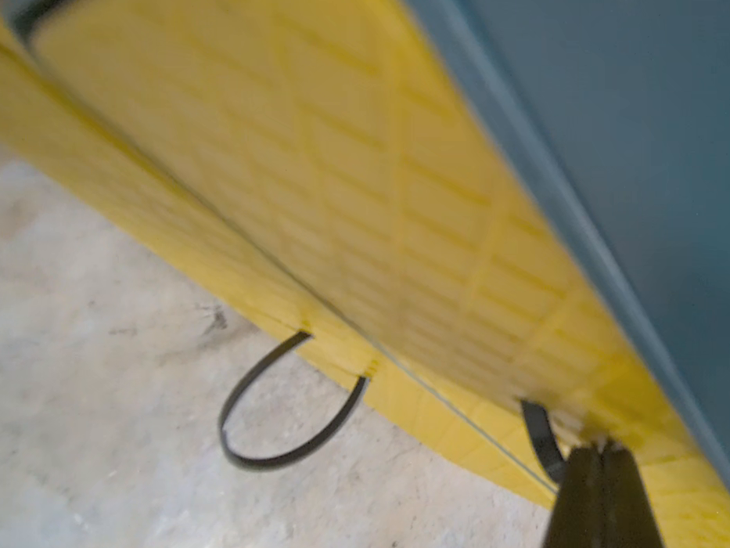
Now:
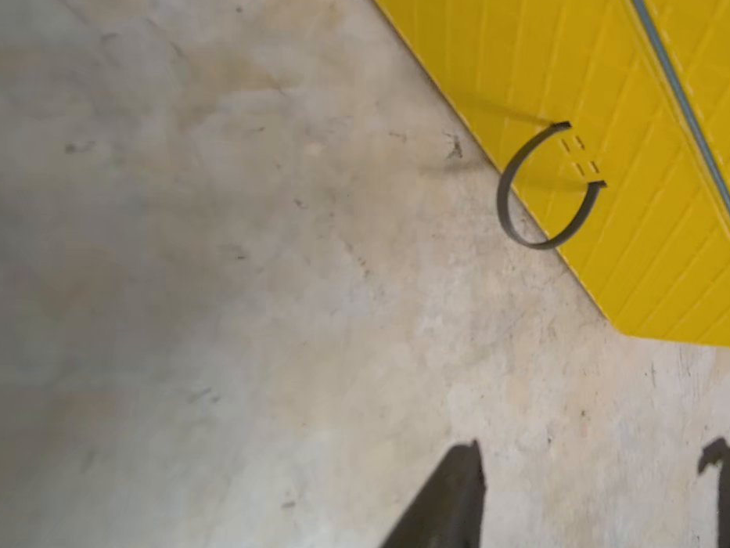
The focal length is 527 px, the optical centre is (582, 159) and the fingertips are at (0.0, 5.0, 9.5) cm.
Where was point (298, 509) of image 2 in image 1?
out of view
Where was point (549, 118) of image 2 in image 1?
[294, 325]
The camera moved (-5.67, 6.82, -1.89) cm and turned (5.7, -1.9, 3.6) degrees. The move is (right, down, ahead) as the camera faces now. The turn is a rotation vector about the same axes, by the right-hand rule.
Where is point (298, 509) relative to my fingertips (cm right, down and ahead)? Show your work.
In image 1: out of view, so can't triangulate
Estimated depth ≈ 12.3 cm
Right of the camera ≈ -6.7 cm
Down from the camera ≈ 7.7 cm
Offset = (right, down, depth) - fingertips = (-6.7, 7.7, 12.3) - (0.0, 5.0, 9.5) = (-6.7, 2.7, 2.8) cm
Between the fingers? no
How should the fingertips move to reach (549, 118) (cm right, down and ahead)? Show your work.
In image 1: (294, 325)
Lens distortion: small
Corrected for the turn = (294, 325) rotated by (-5.7, 1.9, -3.6) degrees = (318, 399)
Disparity in y = 399 - 118 = 281 px
Pixels from centre = 399 - 159 = 240 px
Depth = (focal length · move down - pixels from centre · move ahead) / disparity = (527 · 6.82 - 240 · (-1.89)) / 281 = (3594.14 - (-453.6)) / 281 = 4047.74 / 281 = 14.4 cm
Right of the camera = (x - centre x) · depth / focal length = (549 - 582) · 14.4 / 527 = -0.9 cm
Down from the camera = (y - centre y) · depth / focal length = (118 - 159) · 14.4 / 527 = -1.1 cm
Offset = (right, down, depth) - fingertips = (-0.9, -1.1, 14.4) - (0.0, 5.0, 9.5) = (-0.9, -6.1, 4.9) cm
Between the fingers? no
